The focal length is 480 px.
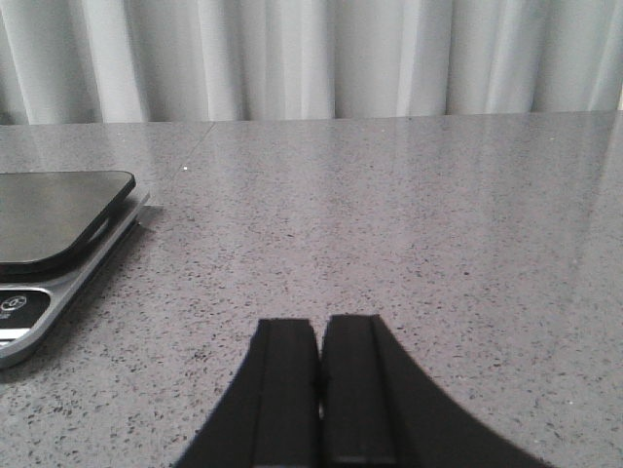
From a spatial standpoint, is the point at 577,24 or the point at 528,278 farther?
the point at 577,24

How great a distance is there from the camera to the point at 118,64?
0.653 metres

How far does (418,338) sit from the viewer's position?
25.2 centimetres

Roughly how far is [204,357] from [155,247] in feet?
0.433

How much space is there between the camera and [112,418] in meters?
0.211

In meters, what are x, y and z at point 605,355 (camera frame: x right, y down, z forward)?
(0.146, 0.065, 0.237)

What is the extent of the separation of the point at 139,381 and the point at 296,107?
0.527 meters

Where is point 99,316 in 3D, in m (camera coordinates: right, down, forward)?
(-0.119, 0.054, 0.276)

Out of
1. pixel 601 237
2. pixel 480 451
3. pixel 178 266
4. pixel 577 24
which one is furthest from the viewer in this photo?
pixel 577 24

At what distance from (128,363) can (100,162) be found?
1.124 feet

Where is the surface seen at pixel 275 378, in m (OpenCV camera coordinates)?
(-0.006, 0.028, 0.086)

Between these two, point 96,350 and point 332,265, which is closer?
point 96,350

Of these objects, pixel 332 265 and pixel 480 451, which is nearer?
pixel 480 451

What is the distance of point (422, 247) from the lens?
1.115 ft

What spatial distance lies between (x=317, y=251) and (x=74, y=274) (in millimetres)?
154

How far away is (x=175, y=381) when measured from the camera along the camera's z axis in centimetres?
22.9

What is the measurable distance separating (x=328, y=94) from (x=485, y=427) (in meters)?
0.644

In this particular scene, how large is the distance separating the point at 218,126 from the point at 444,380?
51.2 centimetres

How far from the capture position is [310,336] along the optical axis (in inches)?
3.94

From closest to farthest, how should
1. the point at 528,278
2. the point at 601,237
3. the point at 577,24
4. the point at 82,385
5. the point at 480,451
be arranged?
the point at 480,451
the point at 82,385
the point at 528,278
the point at 601,237
the point at 577,24

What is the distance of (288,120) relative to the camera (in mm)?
676

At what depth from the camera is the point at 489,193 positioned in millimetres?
423

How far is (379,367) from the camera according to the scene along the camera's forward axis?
0.298ft
